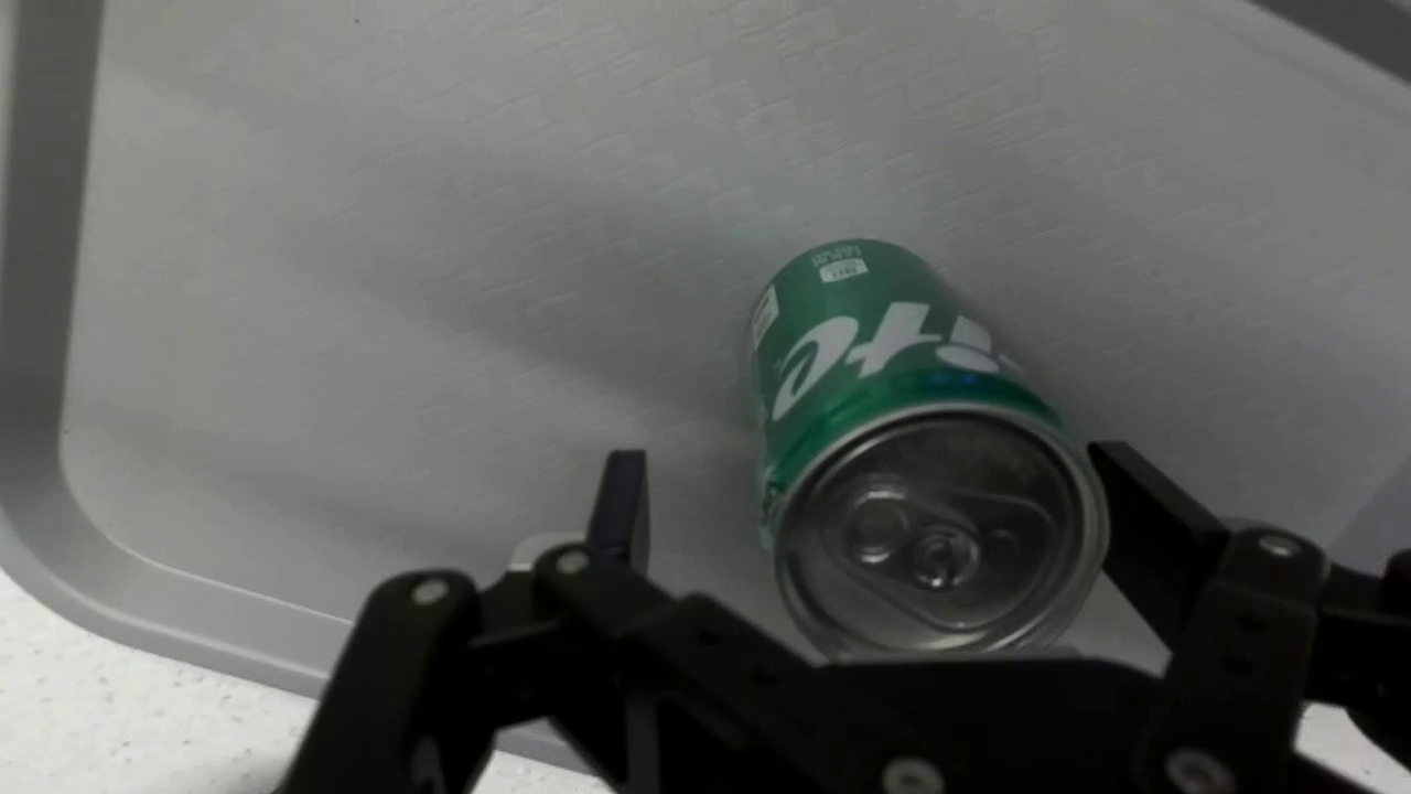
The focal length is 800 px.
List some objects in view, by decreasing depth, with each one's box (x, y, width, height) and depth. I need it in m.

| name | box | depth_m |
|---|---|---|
| gray plastic tray | [0, 0, 1411, 695] | 0.221 |
| green soda can | [750, 239, 358, 417] | 0.128 |

